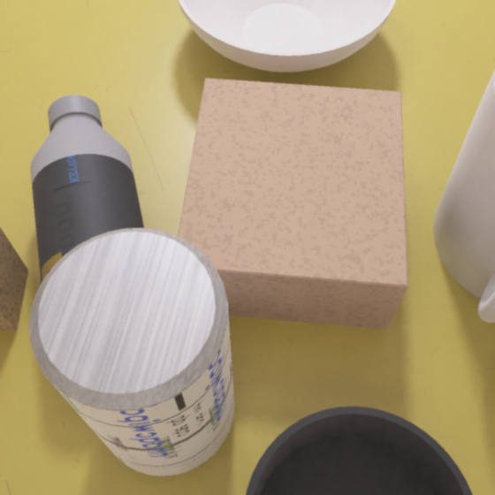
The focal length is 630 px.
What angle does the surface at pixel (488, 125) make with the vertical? 1°.
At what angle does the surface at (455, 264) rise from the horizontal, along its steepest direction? 88°.
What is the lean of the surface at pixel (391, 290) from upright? 1°.
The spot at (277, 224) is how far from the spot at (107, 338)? 0.125 m.
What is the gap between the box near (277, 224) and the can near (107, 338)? 0.019 m.
